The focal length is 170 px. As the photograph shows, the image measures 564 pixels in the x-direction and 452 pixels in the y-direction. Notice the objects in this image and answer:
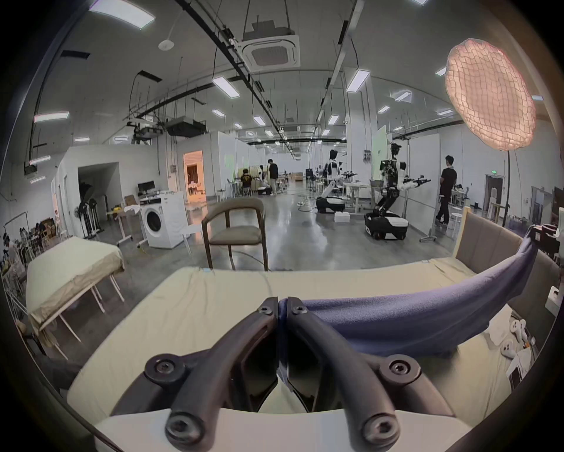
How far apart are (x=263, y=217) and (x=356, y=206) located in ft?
9.506

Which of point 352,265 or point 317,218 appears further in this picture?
point 317,218

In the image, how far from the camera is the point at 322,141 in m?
7.063

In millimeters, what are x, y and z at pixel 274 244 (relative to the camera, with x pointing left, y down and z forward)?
(113, 276, 2457)

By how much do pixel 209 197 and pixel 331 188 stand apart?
5.443 metres

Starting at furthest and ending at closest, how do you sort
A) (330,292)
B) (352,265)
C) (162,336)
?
(352,265) → (330,292) → (162,336)

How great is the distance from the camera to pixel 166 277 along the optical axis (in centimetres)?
155.0

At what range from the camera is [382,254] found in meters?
1.940

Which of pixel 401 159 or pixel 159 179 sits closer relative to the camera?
pixel 401 159

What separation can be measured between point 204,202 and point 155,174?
2865 mm

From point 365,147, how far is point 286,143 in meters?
3.629

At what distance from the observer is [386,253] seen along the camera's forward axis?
193.4 centimetres

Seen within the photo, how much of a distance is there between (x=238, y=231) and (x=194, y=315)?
3.713 feet

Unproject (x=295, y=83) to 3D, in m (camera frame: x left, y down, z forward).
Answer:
(-0.535, -5.768, 5.083)

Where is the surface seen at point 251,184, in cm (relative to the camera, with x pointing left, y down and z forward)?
(133.2, -178.9, 699.0)

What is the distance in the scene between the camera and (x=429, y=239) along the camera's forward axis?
2084mm

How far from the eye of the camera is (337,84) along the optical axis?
15.366ft

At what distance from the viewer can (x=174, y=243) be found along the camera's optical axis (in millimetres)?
2330

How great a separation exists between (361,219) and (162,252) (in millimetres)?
3868

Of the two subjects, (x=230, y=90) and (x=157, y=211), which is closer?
(x=157, y=211)

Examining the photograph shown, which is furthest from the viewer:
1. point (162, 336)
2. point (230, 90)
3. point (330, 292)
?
point (230, 90)

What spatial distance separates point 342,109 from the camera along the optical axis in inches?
222.32

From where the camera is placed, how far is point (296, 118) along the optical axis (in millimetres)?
7487
